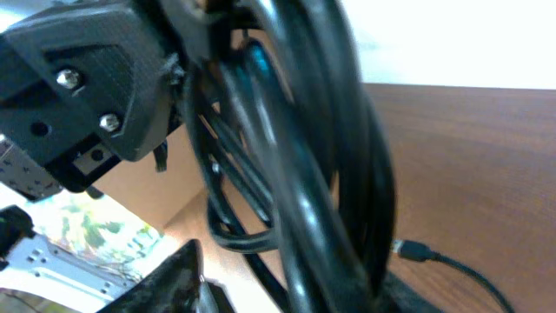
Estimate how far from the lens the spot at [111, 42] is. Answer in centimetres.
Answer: 8
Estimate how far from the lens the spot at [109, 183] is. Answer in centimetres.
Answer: 91
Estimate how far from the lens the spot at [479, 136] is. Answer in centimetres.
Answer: 52
